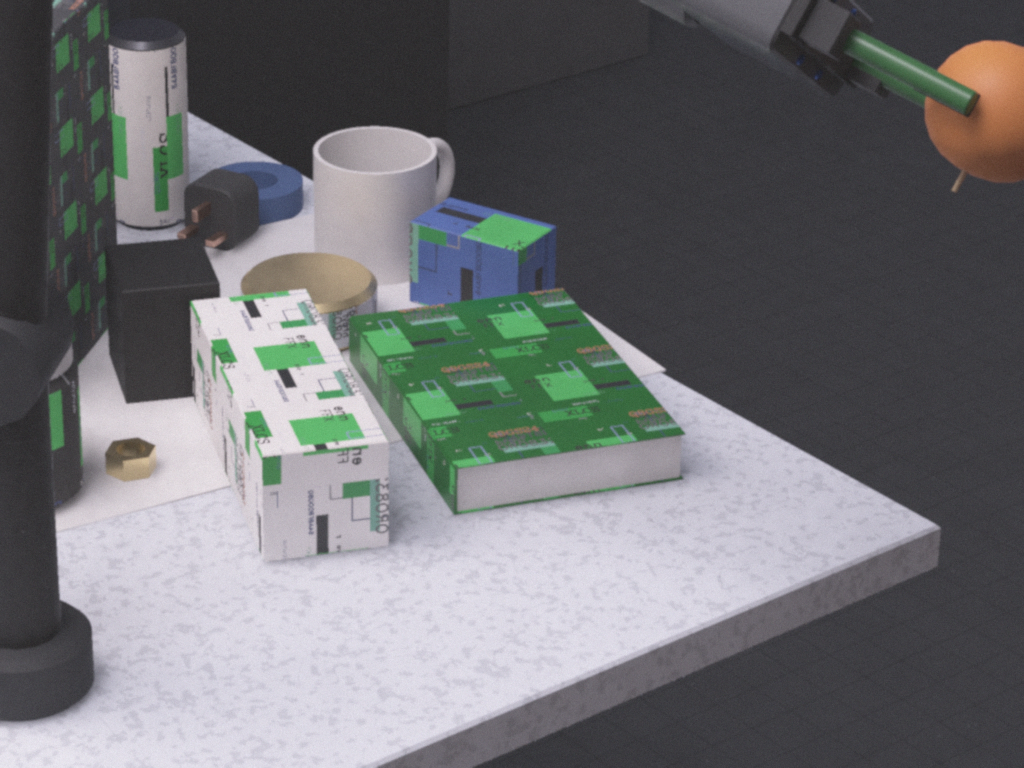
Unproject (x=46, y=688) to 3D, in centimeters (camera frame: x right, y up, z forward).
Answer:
(-23.0, -15.0, 152.8)

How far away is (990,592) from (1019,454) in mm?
303

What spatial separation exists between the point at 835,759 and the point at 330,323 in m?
1.095

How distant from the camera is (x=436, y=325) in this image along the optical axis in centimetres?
187.5

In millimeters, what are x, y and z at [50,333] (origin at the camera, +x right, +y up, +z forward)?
(-219, 24, 1468)

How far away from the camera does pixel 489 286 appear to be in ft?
6.342

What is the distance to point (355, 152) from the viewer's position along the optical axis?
203.0 cm

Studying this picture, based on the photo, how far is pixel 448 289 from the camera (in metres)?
1.952

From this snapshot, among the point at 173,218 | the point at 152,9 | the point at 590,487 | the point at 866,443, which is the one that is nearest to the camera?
the point at 590,487

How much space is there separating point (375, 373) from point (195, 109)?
4.556 ft

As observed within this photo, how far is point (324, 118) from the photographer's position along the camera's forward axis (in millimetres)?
3297

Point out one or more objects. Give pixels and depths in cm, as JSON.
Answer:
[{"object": "box", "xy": [289, 425], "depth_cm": 167.9}, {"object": "plug", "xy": [221, 209], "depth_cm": 202.2}]

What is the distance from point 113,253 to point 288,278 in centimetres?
12.1

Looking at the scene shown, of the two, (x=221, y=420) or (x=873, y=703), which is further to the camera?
(x=873, y=703)

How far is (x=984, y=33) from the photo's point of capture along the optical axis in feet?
14.866

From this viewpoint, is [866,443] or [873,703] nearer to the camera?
[873,703]

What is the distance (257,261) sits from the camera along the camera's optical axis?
2.023m

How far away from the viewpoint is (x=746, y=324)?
364.3cm
